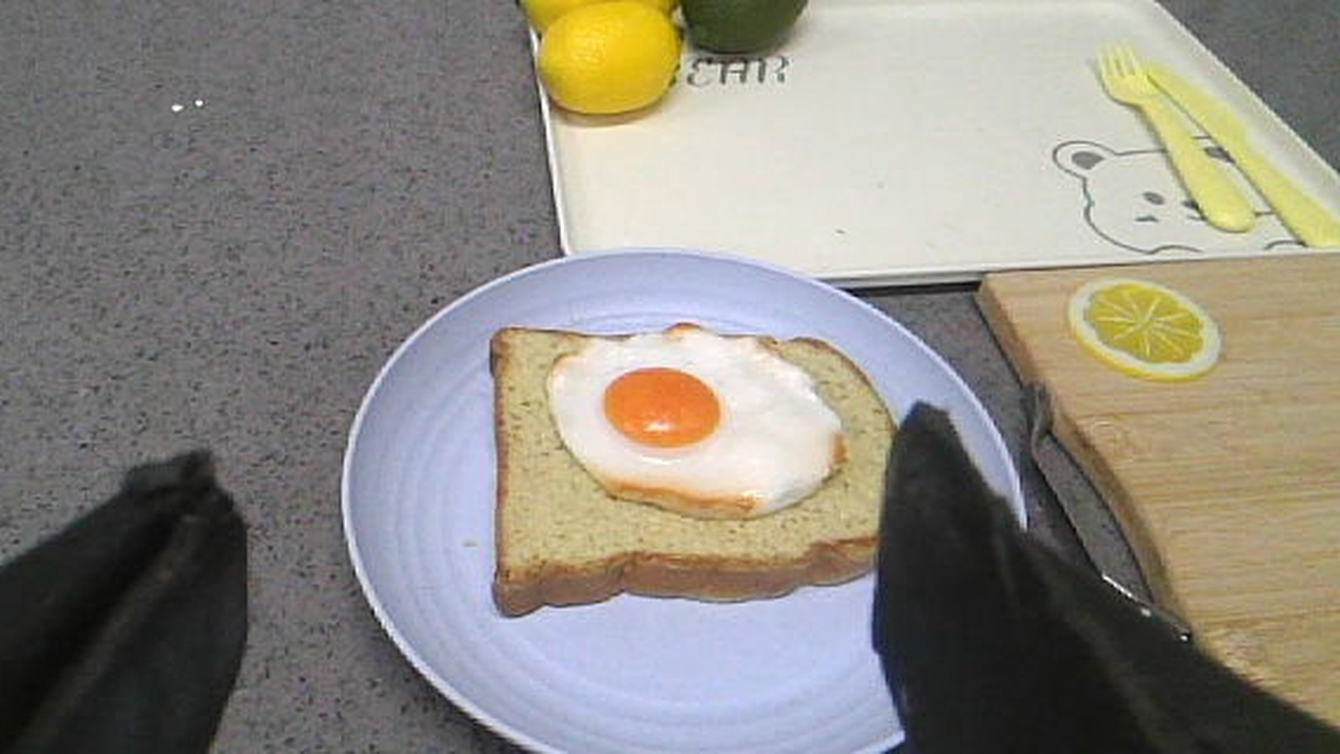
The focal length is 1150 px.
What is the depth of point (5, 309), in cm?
48.4
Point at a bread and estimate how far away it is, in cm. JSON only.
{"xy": [573, 545], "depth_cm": 36.9}
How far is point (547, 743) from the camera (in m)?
0.316
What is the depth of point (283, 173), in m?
0.563
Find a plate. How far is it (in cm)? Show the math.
Position in the image: (929, 133)
Endpoints: (547, 150), (1276, 119)
Size in the image = √((1276 - 547)² + (150 - 119)²) = 730 px
Real size ≈ 37.6 cm
Depth = focal length × real size / size in the image = 1150 × 37.6 / 730 = 59.2 cm
